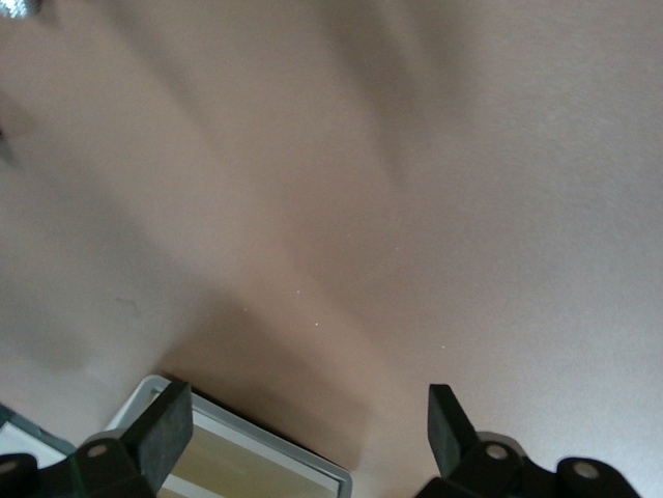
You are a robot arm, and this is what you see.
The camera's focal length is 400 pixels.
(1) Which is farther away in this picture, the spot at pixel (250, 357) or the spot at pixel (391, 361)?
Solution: Of the spot at pixel (250, 357) and the spot at pixel (391, 361), the more remote from the camera is the spot at pixel (250, 357).
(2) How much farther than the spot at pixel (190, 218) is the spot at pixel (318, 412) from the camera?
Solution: The distance from the camera to the spot at pixel (318, 412) exceeds that to the spot at pixel (190, 218) by 143 mm.
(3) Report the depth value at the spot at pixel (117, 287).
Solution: The distance between the lens and the spot at pixel (117, 287) is 347 mm.
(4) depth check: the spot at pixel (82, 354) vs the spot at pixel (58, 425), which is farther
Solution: Depth comparison of the spot at pixel (82, 354) and the spot at pixel (58, 425): the farther is the spot at pixel (58, 425).
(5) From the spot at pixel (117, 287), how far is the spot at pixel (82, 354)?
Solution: The Euclidean distance from the spot at pixel (117, 287) to the spot at pixel (82, 354) measures 175 mm.
